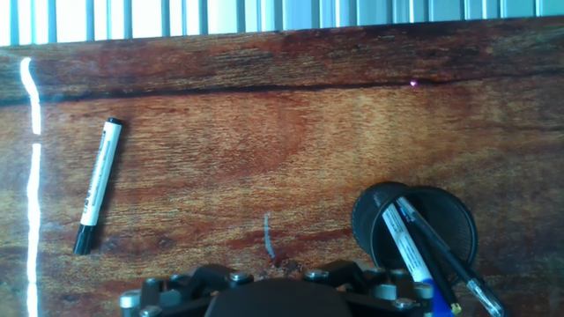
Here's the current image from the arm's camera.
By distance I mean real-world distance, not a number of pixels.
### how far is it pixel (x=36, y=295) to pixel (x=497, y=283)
492 millimeters

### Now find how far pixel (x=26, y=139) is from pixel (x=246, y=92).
236 millimeters

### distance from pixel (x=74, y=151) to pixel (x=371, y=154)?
315 millimeters

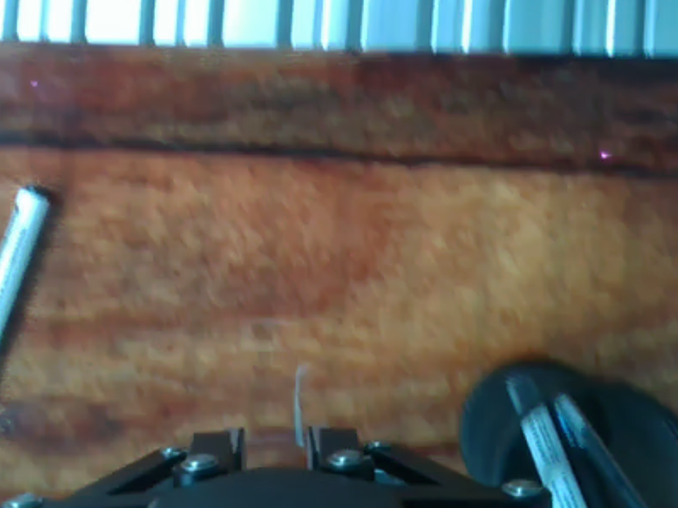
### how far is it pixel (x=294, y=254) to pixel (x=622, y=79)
208 millimeters

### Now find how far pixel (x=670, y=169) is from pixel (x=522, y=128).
84 millimeters

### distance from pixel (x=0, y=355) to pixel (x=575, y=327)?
325 millimeters

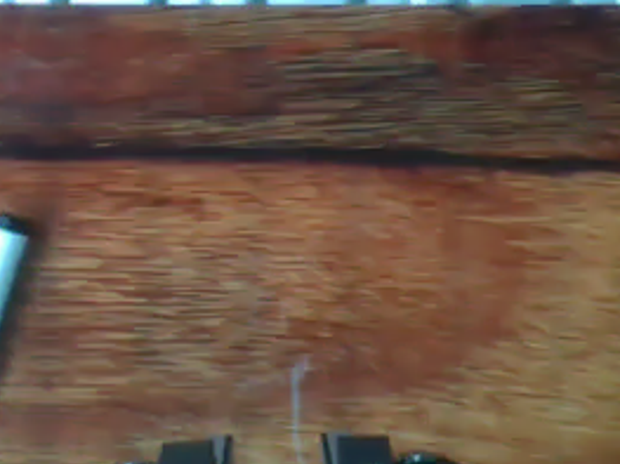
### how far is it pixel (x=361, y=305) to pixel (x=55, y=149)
136 millimeters

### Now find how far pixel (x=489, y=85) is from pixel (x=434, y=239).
63 millimeters

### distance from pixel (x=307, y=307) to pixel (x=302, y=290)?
7 millimeters

